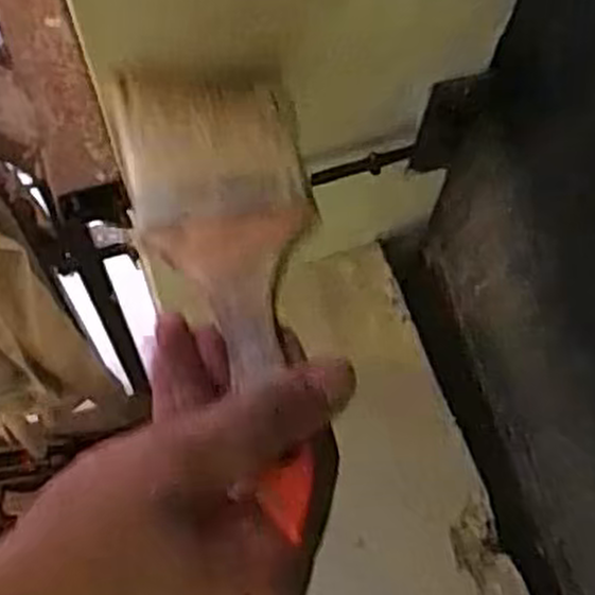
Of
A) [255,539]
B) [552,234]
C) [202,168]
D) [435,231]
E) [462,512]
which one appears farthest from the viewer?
[435,231]

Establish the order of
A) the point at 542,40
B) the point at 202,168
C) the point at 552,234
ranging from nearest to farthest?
the point at 202,168, the point at 542,40, the point at 552,234

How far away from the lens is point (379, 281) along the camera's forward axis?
58.5 centimetres

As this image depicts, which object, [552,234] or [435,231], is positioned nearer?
[552,234]

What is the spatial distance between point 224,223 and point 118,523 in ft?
0.417

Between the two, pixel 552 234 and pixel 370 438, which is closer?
pixel 552 234

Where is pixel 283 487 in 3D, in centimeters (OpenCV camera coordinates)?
(-0.5, 6.0, 26.5)

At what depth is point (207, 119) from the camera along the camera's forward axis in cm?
35.7

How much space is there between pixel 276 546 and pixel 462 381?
1.174 ft

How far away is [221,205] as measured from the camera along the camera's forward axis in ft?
1.102

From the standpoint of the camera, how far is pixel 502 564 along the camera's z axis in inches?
20.74

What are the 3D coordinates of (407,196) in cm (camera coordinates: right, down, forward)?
(7.4, -6.8, 57.0)

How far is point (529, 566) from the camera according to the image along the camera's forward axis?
539mm

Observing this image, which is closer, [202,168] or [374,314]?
[202,168]

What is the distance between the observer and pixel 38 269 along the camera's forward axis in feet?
3.339

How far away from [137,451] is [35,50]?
0.294 m

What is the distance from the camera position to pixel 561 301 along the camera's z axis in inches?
19.58

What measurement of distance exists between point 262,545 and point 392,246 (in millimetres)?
385

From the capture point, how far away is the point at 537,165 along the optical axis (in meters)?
0.458

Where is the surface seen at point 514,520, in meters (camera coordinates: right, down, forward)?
(0.140, 0.143, 0.551)

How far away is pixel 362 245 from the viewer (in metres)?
0.597

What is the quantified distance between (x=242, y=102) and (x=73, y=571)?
20.9 cm

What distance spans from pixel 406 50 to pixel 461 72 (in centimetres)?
3.8
